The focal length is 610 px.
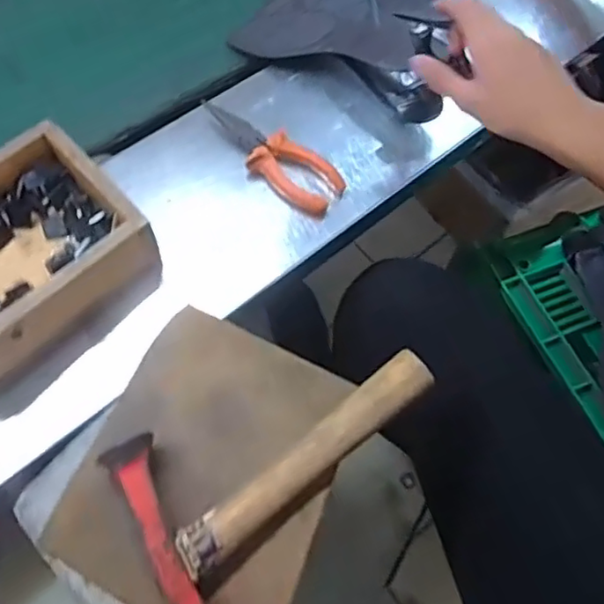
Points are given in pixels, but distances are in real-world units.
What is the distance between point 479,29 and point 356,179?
0.165 meters

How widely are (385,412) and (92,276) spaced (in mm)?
228

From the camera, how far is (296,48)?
58.3 centimetres

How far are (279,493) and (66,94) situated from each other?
0.461 m

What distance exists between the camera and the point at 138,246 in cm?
46.4

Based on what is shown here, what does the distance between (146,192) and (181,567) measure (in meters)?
0.308

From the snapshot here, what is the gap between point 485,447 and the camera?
0.547 meters

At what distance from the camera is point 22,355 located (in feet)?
1.462

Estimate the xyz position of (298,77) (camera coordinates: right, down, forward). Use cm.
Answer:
(-0.4, -23.5, 59.1)

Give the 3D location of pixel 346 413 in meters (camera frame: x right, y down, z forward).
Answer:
(0.027, 0.064, 0.427)

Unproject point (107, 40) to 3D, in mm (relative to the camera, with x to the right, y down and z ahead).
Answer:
(-224, -302, 633)

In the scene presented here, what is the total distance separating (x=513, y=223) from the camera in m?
1.190

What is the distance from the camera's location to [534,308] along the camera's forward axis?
732mm

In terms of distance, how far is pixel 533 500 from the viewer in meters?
0.530

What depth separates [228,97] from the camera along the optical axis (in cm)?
58.2

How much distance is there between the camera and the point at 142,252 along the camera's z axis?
0.471m
